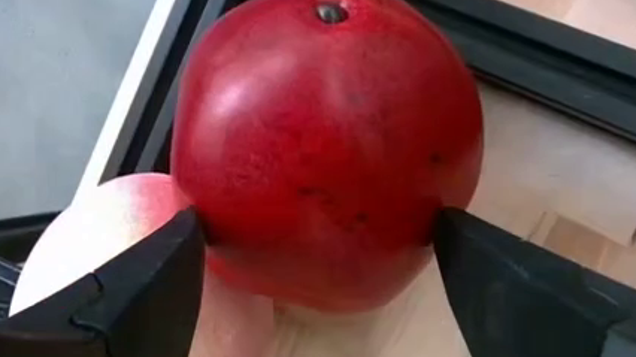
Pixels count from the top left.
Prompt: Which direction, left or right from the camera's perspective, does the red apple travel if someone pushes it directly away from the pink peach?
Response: right

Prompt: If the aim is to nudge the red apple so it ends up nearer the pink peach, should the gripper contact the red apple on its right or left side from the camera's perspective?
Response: right

